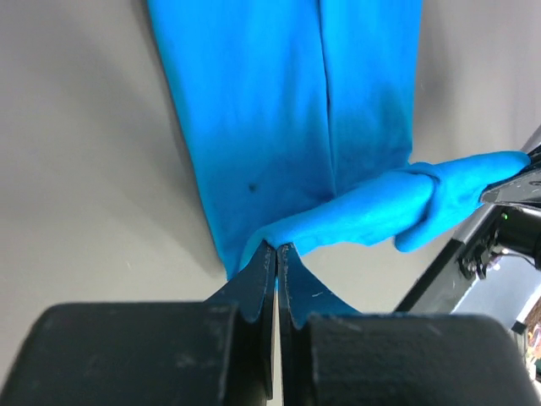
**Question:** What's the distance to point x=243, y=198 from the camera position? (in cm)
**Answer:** 22.3

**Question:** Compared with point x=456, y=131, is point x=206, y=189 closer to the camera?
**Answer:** Yes

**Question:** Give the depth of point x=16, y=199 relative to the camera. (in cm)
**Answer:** 15.7

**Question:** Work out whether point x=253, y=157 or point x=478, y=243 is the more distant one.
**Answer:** point x=478, y=243

